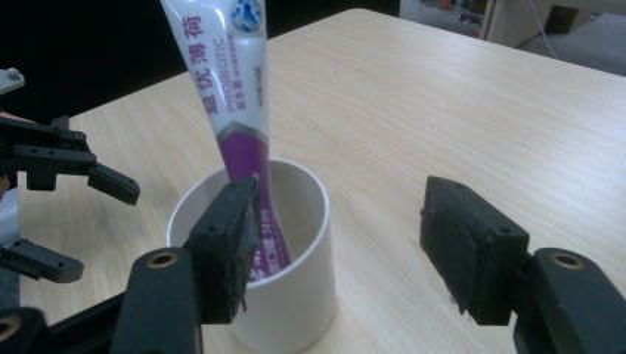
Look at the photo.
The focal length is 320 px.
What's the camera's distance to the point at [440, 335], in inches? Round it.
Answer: Its depth is about 8 in.
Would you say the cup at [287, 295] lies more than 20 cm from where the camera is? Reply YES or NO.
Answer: NO
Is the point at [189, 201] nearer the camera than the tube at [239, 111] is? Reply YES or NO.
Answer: NO
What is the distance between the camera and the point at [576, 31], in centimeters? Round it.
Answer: The depth is 184 cm.
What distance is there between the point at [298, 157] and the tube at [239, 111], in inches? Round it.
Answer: I'd say 8 in.
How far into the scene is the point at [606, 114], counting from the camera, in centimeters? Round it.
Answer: Roughly 32 cm.
